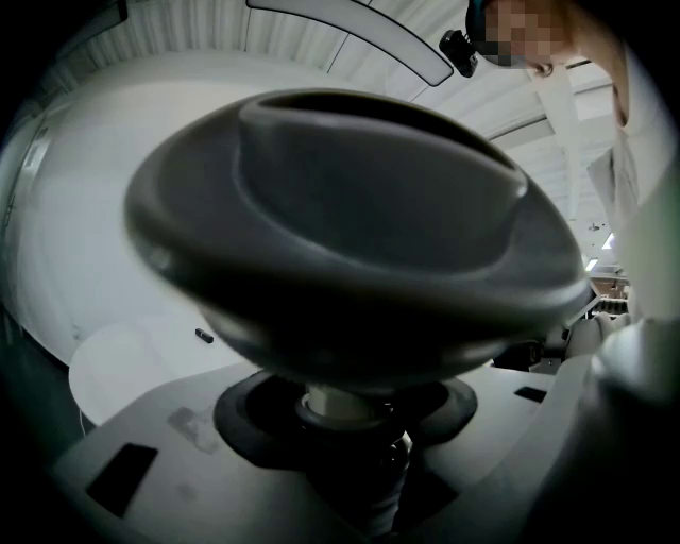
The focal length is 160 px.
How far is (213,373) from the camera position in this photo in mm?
256

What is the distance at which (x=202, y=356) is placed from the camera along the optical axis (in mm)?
290

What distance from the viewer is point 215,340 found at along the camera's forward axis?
1.227 ft
